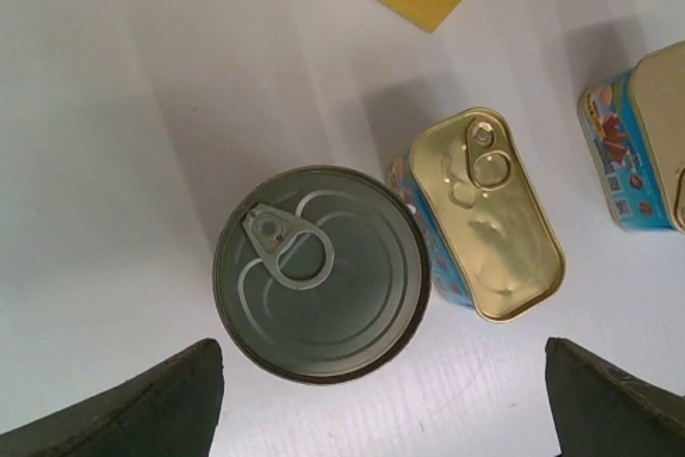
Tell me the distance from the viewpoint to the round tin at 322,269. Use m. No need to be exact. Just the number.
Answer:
0.19
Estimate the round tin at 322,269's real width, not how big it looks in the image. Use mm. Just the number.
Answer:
73
